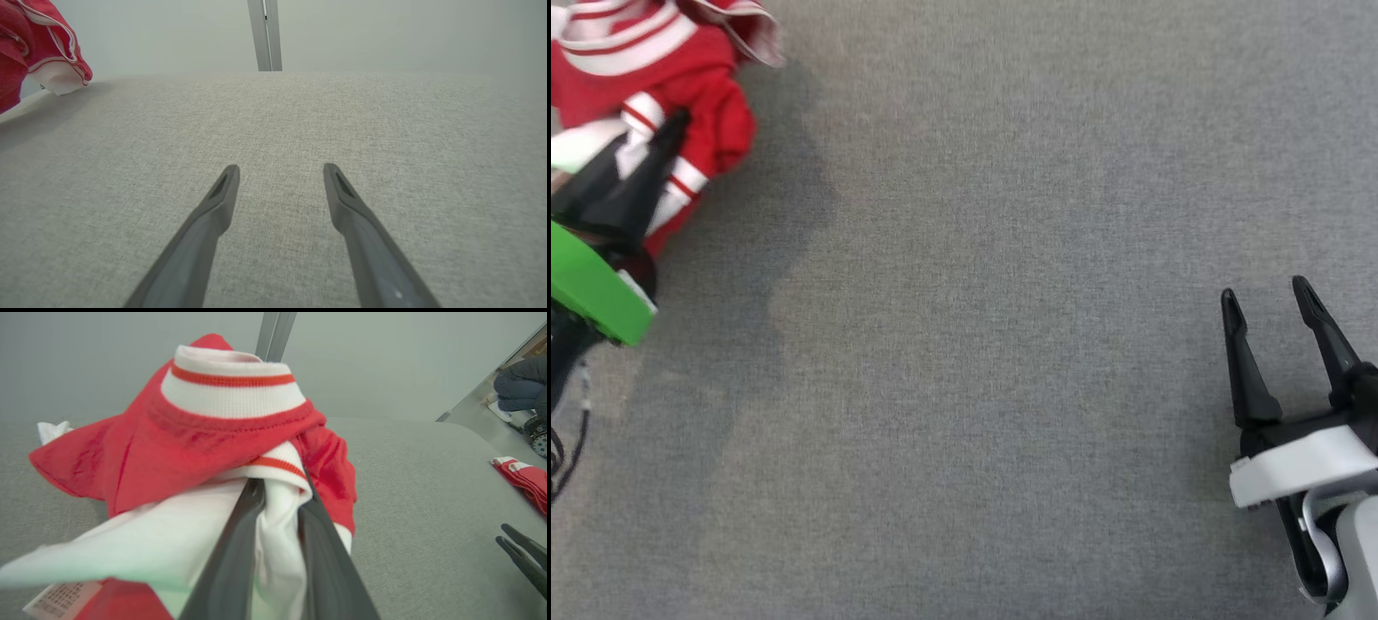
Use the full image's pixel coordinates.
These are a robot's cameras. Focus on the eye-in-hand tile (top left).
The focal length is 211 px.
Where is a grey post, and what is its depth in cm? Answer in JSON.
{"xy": [264, 34], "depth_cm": 56.5}
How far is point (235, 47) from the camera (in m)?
0.61
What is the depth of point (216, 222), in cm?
7.7
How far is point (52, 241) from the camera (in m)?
0.13
